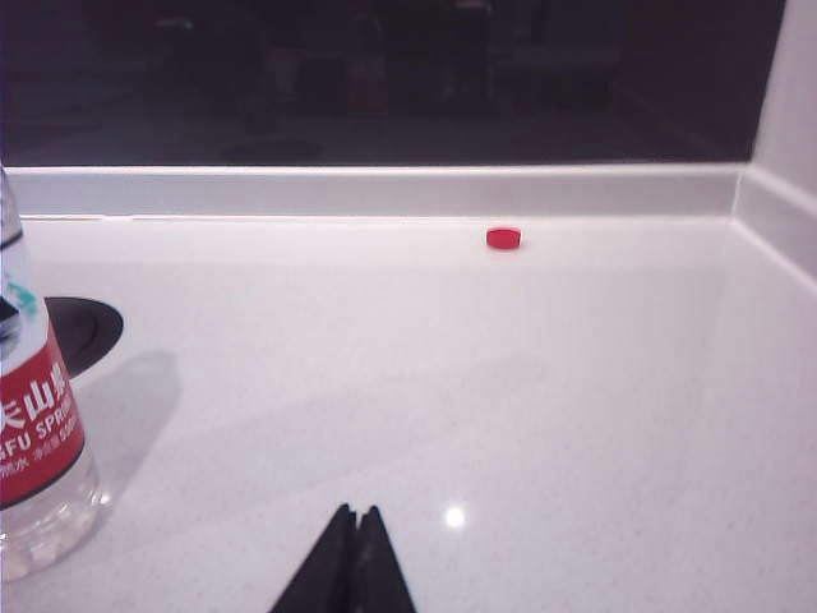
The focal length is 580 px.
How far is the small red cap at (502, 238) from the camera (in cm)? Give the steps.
Real size ≈ 3.2 cm
Edges: (487, 238), (520, 238)
Size in pixels = 520 − 487 = 33 px
Distance from the camera = focal length × real size / size in pixels = 580 × 3.2 / 33 = 56.2 cm
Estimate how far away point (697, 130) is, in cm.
62.4
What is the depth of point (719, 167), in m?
0.62
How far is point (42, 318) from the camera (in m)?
0.21
